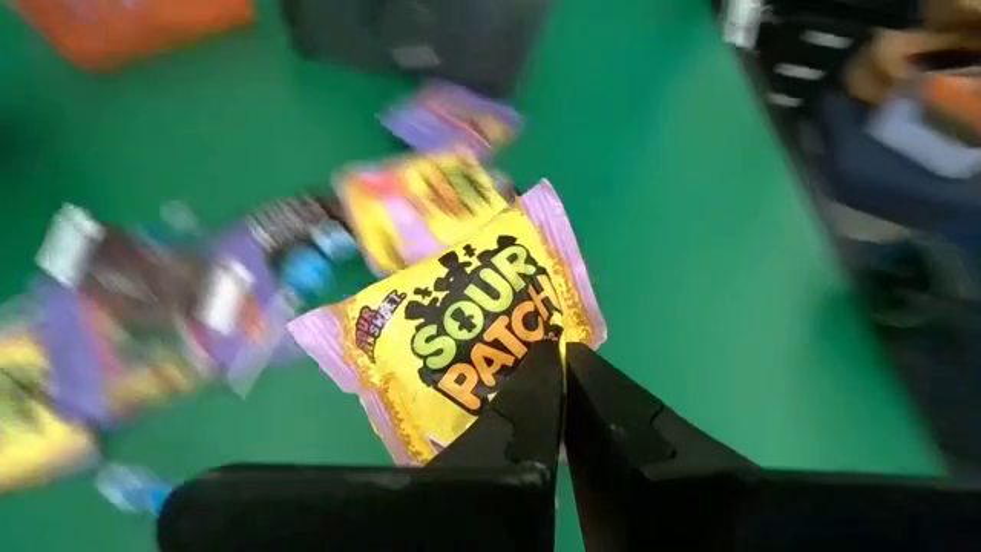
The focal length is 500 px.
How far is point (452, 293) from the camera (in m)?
0.110
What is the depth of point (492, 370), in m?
0.104
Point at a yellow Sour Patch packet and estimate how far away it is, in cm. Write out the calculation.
Pixel: (417, 344)
Endpoints: (358, 392), (584, 266)
Apparent size = √((584 - 358)² + (392 - 266)²) = 259 px
Physical size ≈ 5.8 cm
Depth = focal length × physical size / apparent size = 500 × 5.8 / 259 = 11.2 cm
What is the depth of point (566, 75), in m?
0.410
